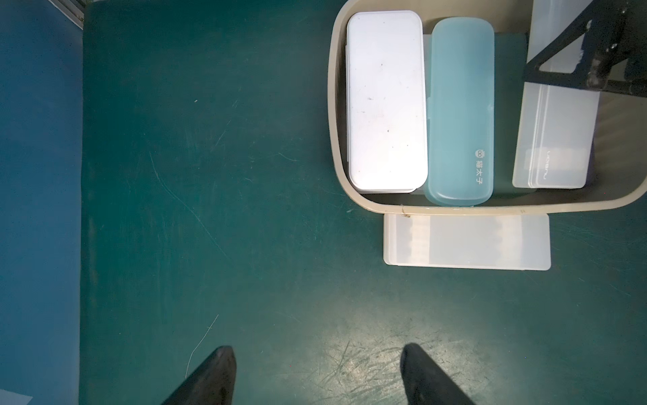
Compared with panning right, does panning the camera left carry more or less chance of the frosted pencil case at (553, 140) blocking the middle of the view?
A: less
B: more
A: less

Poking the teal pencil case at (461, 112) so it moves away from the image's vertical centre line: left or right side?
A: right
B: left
B: left

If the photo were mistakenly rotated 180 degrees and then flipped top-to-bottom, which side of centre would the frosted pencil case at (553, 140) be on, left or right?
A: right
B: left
B: left

